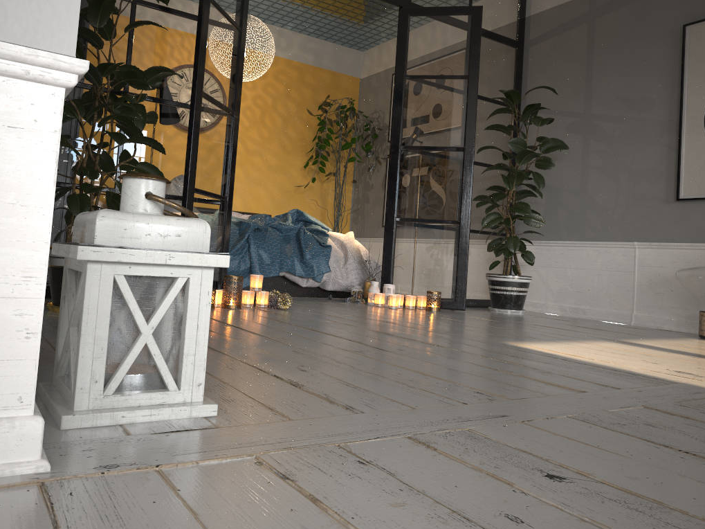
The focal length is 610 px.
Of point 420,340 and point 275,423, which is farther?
point 420,340

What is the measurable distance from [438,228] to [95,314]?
3.67m

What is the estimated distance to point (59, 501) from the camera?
799mm

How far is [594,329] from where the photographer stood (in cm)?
389

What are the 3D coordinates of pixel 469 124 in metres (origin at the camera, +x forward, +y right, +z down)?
(4.54, 0.88, -1.05)

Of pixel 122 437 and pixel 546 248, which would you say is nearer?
pixel 122 437

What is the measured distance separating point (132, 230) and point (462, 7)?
4085mm

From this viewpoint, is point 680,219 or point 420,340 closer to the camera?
point 420,340

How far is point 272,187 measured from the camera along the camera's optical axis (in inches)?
277

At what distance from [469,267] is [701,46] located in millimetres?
2320

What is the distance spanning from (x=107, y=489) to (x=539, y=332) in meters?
2.91

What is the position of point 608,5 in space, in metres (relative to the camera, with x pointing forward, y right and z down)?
(4.70, 2.02, -2.04)

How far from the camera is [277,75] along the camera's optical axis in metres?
7.00

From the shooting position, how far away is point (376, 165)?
286 inches

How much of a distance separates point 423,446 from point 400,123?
3793mm

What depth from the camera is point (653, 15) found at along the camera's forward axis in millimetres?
4390

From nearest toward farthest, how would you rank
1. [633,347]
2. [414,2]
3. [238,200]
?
[633,347], [414,2], [238,200]

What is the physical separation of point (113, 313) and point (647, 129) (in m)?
4.29

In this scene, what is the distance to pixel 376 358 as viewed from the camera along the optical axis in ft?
6.98

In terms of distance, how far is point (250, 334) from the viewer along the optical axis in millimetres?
2532

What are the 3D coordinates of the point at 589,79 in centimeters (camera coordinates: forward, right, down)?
(483, 190, -149)

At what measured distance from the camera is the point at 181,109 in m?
3.77

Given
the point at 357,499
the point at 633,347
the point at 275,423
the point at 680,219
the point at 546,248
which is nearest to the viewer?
the point at 357,499
